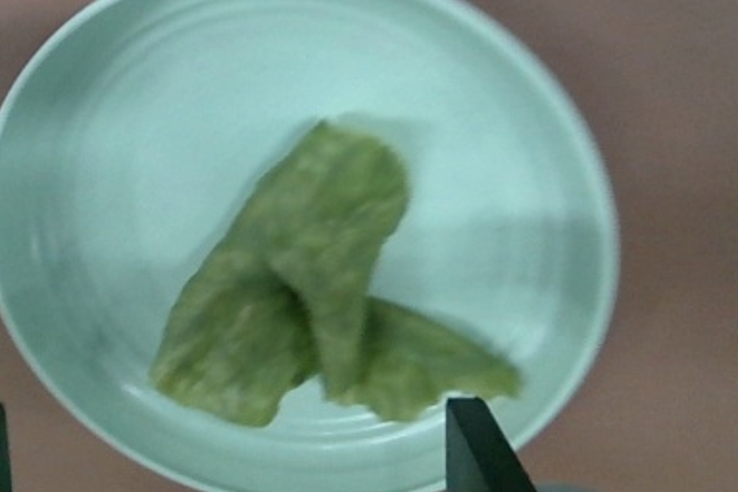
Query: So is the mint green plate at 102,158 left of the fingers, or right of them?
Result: left
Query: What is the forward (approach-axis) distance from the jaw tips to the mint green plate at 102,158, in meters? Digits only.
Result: 0.092
